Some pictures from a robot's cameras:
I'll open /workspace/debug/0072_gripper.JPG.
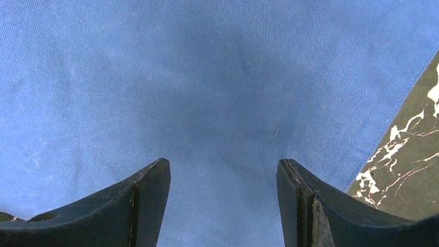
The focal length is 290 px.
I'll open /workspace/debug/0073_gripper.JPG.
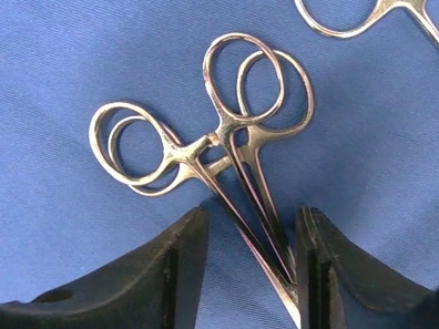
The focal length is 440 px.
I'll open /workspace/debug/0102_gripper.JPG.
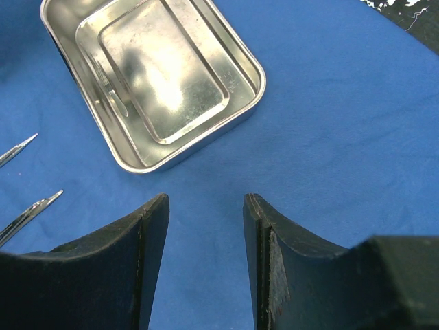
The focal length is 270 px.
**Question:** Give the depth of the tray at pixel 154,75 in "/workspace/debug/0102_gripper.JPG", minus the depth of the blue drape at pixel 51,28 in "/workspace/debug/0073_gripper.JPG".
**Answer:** 17.2 cm

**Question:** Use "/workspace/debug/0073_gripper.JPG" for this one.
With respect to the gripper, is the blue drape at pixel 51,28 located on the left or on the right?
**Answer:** left

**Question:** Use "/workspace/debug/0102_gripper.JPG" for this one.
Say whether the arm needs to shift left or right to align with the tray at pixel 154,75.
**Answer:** left

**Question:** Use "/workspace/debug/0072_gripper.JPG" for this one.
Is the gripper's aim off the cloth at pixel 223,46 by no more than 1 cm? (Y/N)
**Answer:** N

